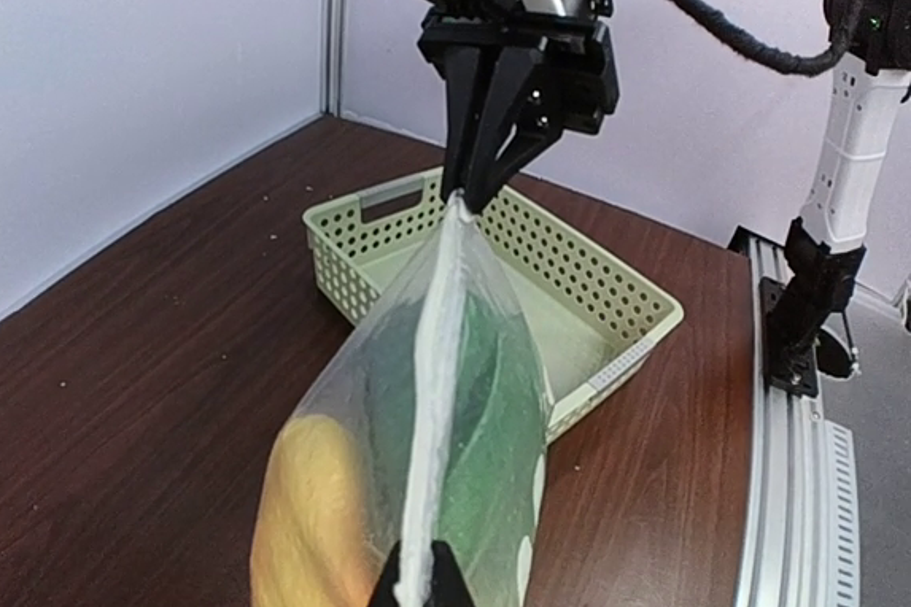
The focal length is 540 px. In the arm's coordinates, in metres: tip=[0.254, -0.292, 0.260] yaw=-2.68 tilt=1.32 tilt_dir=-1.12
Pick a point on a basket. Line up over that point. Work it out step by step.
Basket: pixel (598, 318)
Going straight down, the gripper lands: below the picture
Error right in the picture ≈ 0.185 m
Error up in the picture ≈ 0.331 m
Picture right, in the arm's axes = (cos(yaw), sin(yaw)) = (cos(-2.68), sin(-2.68)) = (-0.895, -0.445)
Picture up, in the arm's axes = (-sin(yaw), cos(yaw)) = (0.445, -0.895)
Move = error right · picture right + error up · picture up = 0.185 · (-0.895, -0.445) + 0.331 · (0.445, -0.895) = (-0.018, -0.379) m
Goal = tip + move = (0.254, -0.292) + (-0.018, -0.379) = (0.236, -0.671) m
Length of the move = √((-0.018)² + (-0.379)²) = 0.379 m
Already lined up (within 0.02 m)? 0.379 ≥ 0.02, so no
